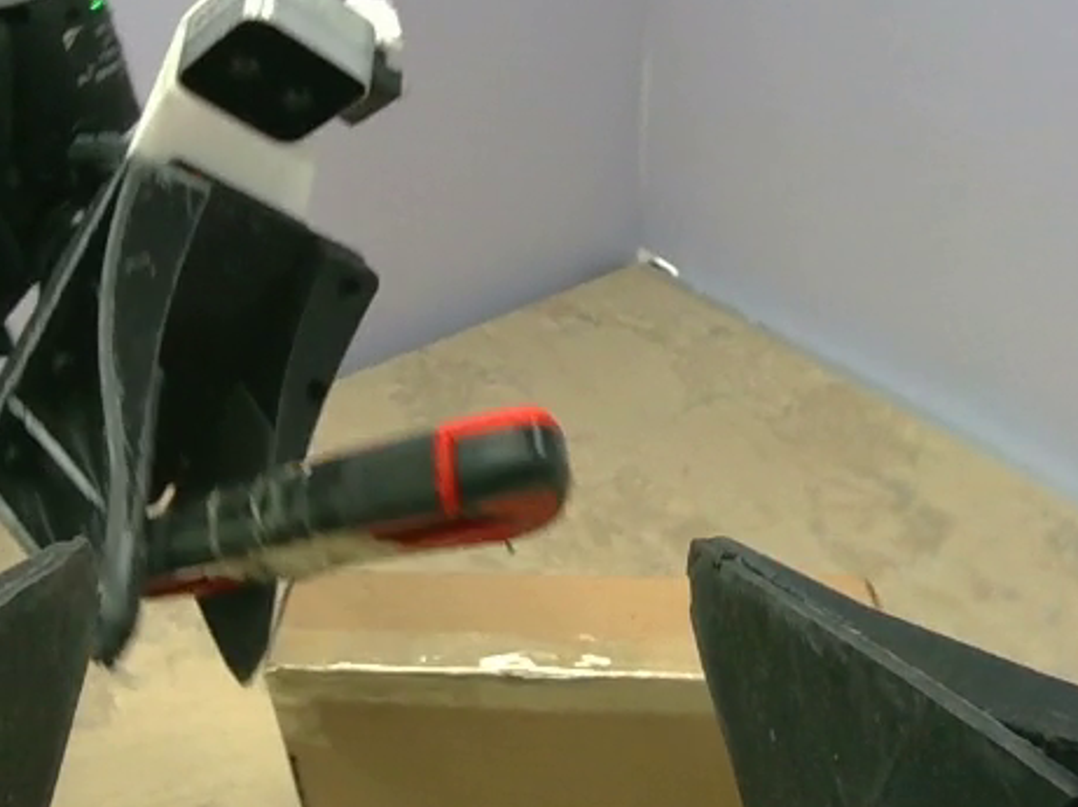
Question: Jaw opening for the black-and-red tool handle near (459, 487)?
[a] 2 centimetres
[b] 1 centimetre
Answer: a

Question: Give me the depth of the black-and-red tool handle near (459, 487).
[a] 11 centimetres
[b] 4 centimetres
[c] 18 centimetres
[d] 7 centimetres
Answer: c

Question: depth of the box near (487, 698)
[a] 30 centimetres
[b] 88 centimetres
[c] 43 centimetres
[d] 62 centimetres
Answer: c

